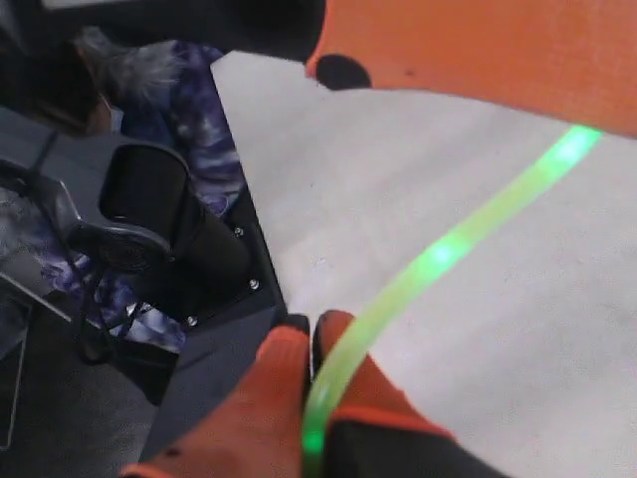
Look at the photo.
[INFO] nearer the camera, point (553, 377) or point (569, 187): Point (553, 377).
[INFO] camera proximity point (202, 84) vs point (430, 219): Point (430, 219).
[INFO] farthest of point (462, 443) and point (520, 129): Point (520, 129).
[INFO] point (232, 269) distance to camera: 45 cm.
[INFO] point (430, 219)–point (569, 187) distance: 12 cm.
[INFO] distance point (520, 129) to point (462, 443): 28 cm.
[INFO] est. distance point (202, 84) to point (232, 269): 45 cm.
